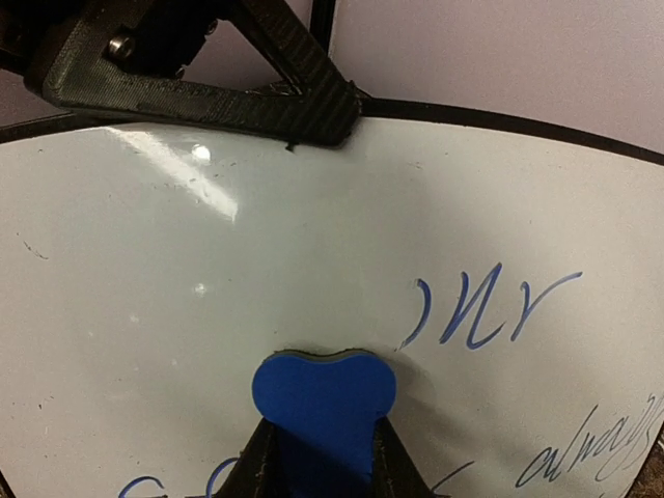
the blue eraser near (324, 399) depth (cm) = 9
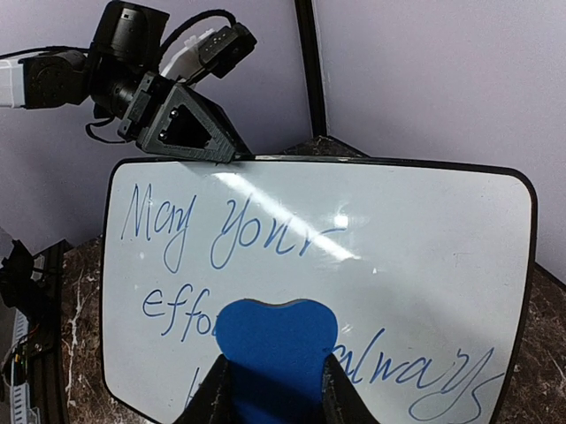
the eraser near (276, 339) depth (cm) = 9
